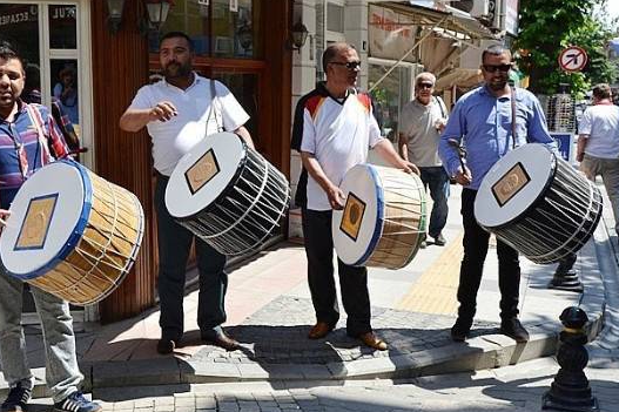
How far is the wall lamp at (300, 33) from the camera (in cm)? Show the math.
Endpoints: (300, 20), (300, 49)
Real span ≈ 30.3 cm
Span in pixels = 49 - 20 = 29 px
Focal length ≈ 720 px
Distance = focal length × real span / span in pixels = 720 × 30.3 / 29 = 752.3 cm
